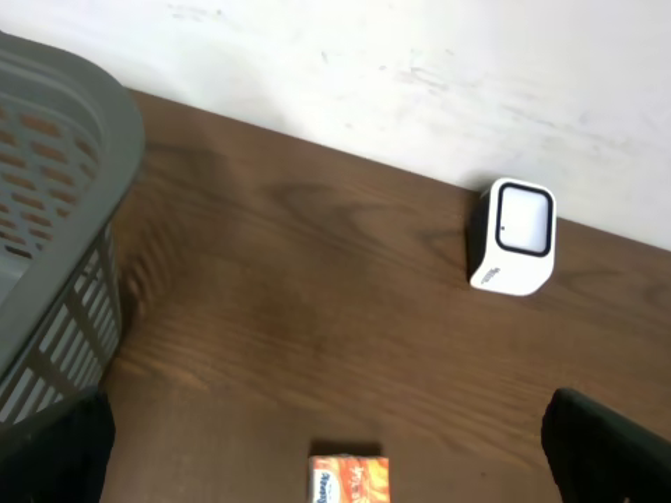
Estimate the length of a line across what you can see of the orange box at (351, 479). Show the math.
Physical span ≈ 7.1 cm
Endpoints: (311, 479), (387, 479)
Span in the image = 387 − 311 = 76 px
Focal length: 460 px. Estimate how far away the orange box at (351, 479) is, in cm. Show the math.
Depth = focal length × physical span / span in the image = 460 × 7.1 / 76 = 43.0 cm
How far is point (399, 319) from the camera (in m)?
0.53
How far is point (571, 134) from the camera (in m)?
0.54
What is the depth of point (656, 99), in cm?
48.1
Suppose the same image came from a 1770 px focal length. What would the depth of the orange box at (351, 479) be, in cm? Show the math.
Depth = focal length × physical span / span in the image = 1770 × 7.1 / 76 = 165.4 cm
